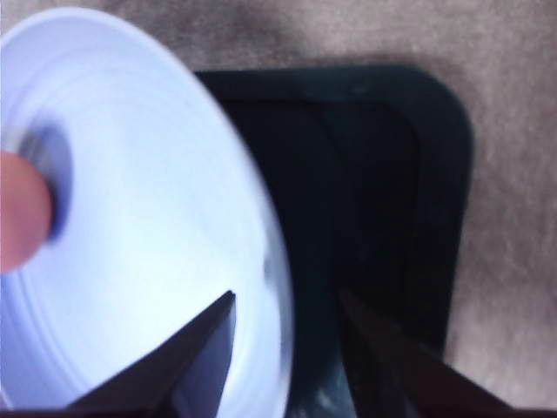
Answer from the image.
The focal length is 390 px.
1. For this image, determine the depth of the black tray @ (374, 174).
0.116 m
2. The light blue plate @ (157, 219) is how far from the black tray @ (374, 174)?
0.089 m
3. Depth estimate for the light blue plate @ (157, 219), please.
0.158 m
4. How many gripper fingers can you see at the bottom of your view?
Two
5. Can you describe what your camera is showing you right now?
A pale bluish-white plate fills much of the left side, with a rounded pinkish-brown object on it at the left edge. Beneath and beside the plate is a dark, rounded-corner tray on a mottled grey-brown surface. My dark gripper fingers reach in from the bottom, on either side of the plate's rim.
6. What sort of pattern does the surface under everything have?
Mottled, speckled grey-brown
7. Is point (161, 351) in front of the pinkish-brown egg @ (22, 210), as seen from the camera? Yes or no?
yes
